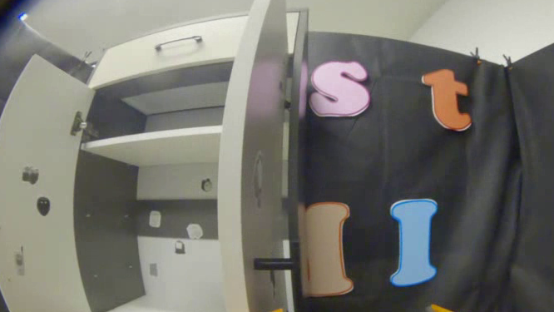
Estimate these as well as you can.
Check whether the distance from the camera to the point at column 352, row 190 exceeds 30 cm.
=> yes
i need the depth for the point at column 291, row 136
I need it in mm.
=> That's 369 mm.
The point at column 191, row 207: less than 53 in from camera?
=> yes
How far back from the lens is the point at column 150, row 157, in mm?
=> I'd say 586 mm.
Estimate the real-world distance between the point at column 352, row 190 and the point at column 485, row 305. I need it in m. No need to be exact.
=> Roughly 0.53 m in a straight line.
